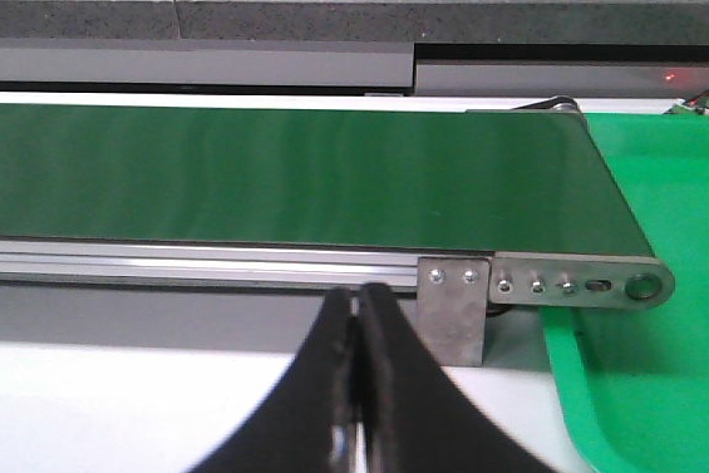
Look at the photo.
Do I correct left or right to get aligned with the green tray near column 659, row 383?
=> Right
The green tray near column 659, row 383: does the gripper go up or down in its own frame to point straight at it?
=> Down
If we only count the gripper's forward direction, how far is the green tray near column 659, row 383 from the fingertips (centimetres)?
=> Around 14.2 centimetres
